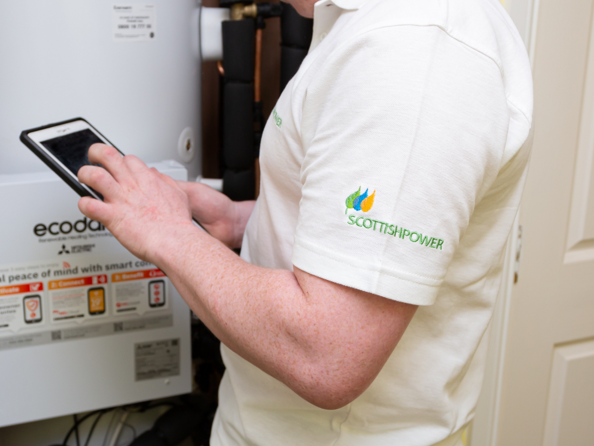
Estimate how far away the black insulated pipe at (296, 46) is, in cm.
122.2
